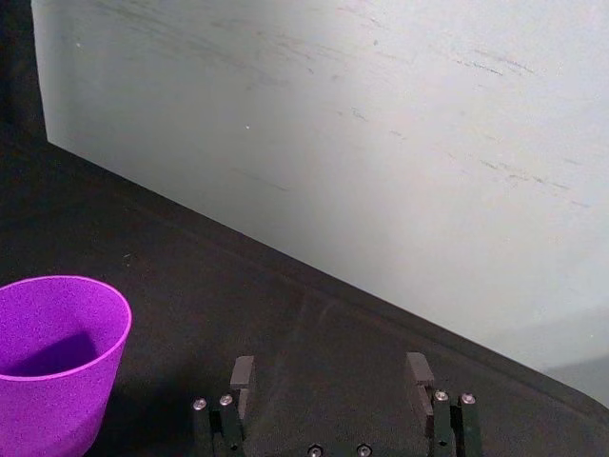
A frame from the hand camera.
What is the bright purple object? It is a purple cup with an open top.
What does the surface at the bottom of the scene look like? It is a dark, black surface that looks like cloth, with a pale, scuffed panel rising behind it.
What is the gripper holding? Nothing; its jaws are open and empty.
Is the point at column 467, row 371 nearer to the camera than the cup located at column 57, row 362, or the other way round? Answer in a sentence. The cup located at column 57, row 362 sits closer.
What is the distance between the camera and the point at column 481, row 128, in centimetres? Answer in a sentence. It's 58.6 cm away.
